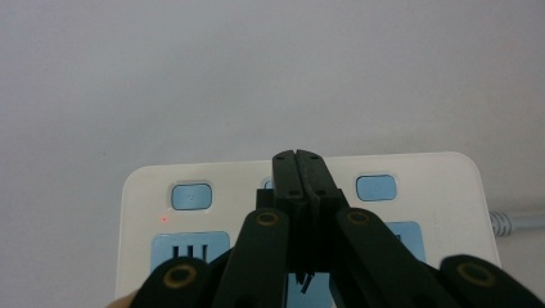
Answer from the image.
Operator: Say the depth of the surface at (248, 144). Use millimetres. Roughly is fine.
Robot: About 164 millimetres
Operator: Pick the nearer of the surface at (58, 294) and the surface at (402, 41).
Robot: The surface at (58, 294)
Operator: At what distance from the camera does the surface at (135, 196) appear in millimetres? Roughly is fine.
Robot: About 126 millimetres
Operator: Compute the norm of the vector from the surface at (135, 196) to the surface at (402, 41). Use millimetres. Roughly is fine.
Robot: About 185 millimetres
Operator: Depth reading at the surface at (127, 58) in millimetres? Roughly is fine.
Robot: About 176 millimetres
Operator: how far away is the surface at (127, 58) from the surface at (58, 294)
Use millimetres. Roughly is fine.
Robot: About 139 millimetres
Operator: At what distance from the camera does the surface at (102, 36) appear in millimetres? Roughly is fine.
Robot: About 180 millimetres
